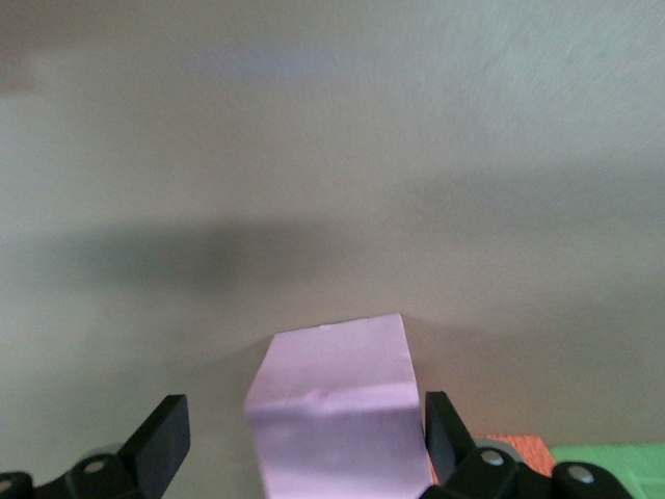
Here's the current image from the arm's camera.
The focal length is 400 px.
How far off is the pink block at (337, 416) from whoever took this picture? 5.5 inches.
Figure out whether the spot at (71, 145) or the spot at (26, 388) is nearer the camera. The spot at (71, 145).
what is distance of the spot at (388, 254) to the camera 7.3 inches.
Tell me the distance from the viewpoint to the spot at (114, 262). 7.8 inches.
